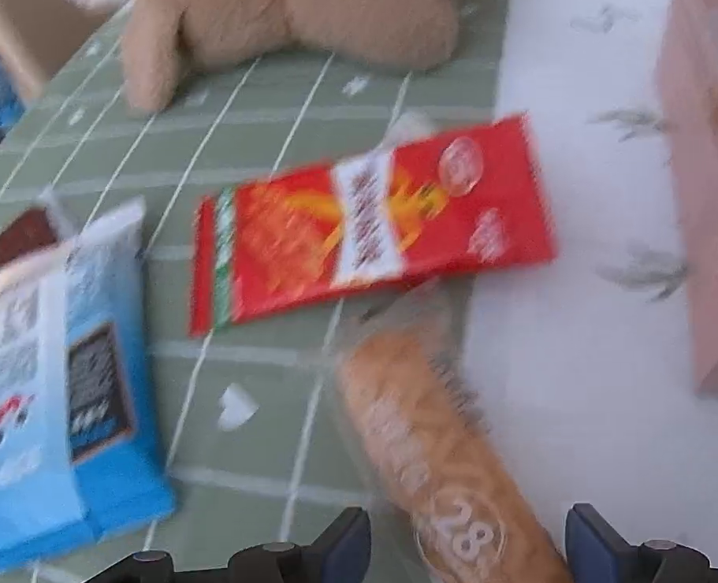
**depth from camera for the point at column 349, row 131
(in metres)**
About 0.285 metres from the camera.

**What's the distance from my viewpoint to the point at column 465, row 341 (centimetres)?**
About 20.3 centimetres.

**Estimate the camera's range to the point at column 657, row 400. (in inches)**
About 6.9 inches from the camera.

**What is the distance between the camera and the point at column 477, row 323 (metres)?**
The depth is 0.207 metres.

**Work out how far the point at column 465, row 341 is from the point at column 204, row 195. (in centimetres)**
I get 14.9 centimetres.

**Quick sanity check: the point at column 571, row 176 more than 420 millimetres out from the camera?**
No.

